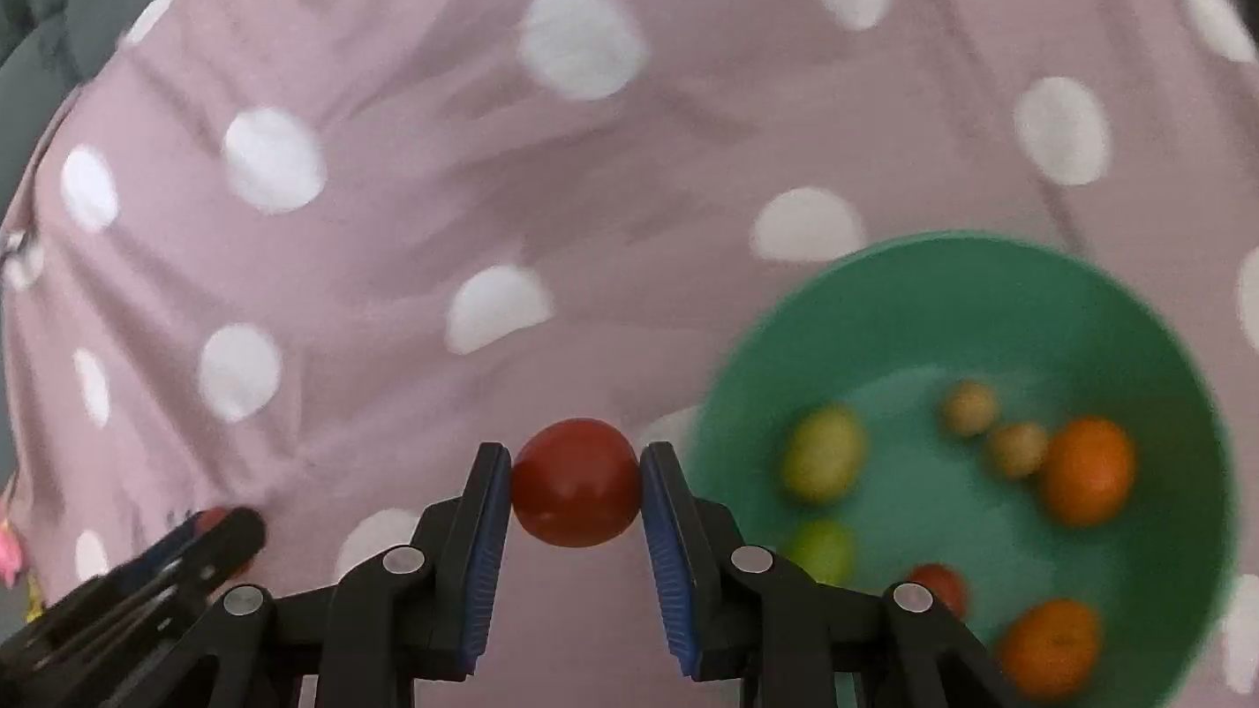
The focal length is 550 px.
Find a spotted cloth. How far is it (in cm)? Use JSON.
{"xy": [674, 20], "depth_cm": 27.9}
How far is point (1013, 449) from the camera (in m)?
0.162
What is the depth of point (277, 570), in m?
0.293
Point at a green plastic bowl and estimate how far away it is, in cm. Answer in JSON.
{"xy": [904, 320], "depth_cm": 20.2}
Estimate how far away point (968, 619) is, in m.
0.146
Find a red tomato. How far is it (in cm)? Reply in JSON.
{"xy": [576, 483], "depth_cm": 11.3}
